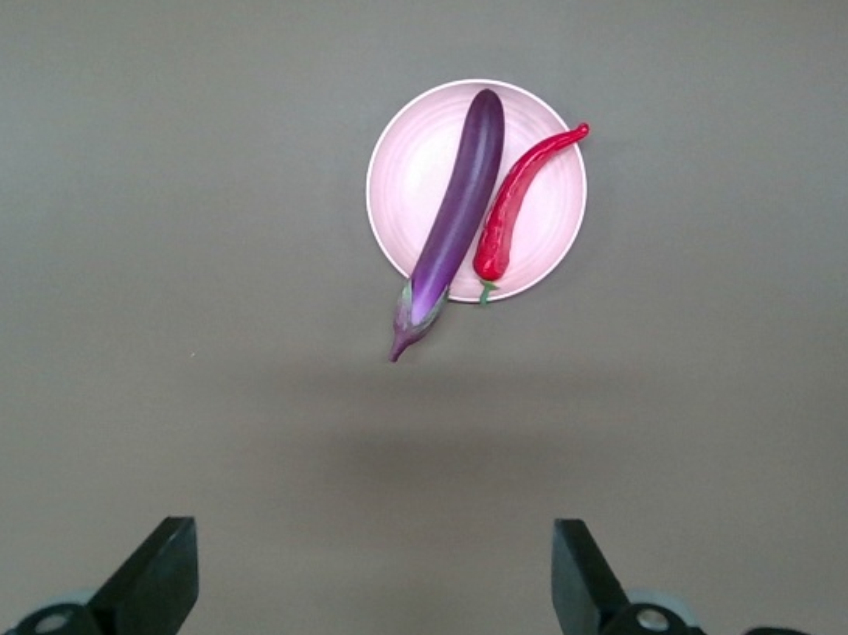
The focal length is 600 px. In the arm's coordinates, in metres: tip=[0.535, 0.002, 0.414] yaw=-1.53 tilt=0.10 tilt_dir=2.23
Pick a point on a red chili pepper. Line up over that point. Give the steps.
Red chili pepper: at (491, 260)
Where the gripper would land: (437, 312)
Error right in the picture ≈ 0.049 m
Error up in the picture ≈ 0.046 m
Picture right, in the arm's axes = (cos(yaw), sin(yaw)) = (cos(-1.53), sin(-1.53)) = (0.041, -0.999)
Picture up, in the arm's axes = (-sin(yaw), cos(yaw)) = (0.999, 0.041)
Move = error right × picture right + error up × picture up = 0.049 × (0.041, -0.999) + 0.046 × (0.999, 0.041) = (0.048, -0.047) m
Target = tip + move = (0.535, 0.002) + (0.048, -0.047) = (0.583, -0.045) m
Length of the move = √(0.048² + (-0.047)²) = 0.067 m
Lined up to begin with (within 0.02 m)? 0.067 ≥ 0.02, so no
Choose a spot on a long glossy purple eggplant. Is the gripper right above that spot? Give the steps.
Long glossy purple eggplant: at (421, 301)
Where the gripper would land: (437, 312)
Error right in the picture ≈ -0.014 m
Error up in the picture ≈ 0.011 m
Picture right, in the arm's axes = (cos(yaw), sin(yaw)) = (cos(-1.53), sin(-1.53)) = (0.041, -0.999)
Picture up, in the arm's axes = (-sin(yaw), cos(yaw)) = (0.999, 0.041)
Move = error right × picture right + error up × picture up = -0.014 × (0.041, -0.999) + 0.011 × (0.999, 0.041) = (0.010, 0.014) m
Target = tip + move = (0.535, 0.002) + (0.010, 0.014) = (0.545, 0.016) m
Length of the move = √(0.010² + 0.014²) = 0.017 m
Lined up (within 0.02 m)? 0.017 < 0.02, so yes
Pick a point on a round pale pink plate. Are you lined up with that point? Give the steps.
Round pale pink plate: at (415, 151)
Where the gripper would land: (437, 312)
Error right in the picture ≈ -0.019 m
Error up in the picture ≈ 0.145 m
Picture right, in the arm's axes = (cos(yaw), sin(yaw)) = (cos(-1.53), sin(-1.53)) = (0.041, -0.999)
Picture up, in the arm's axes = (-sin(yaw), cos(yaw)) = (0.999, 0.041)
Move = error right × picture right + error up × picture up = -0.019 × (0.041, -0.999) + 0.145 × (0.999, 0.041) = (0.144, 0.025) m
Target = tip + move = (0.535, 0.002) + (0.144, 0.025) = (0.679, 0.027) m
Length of the move = √(0.144² + 0.025²) = 0.146 m
Lined up (within 0.02 m)? 0.146 ≥ 0.02, so no
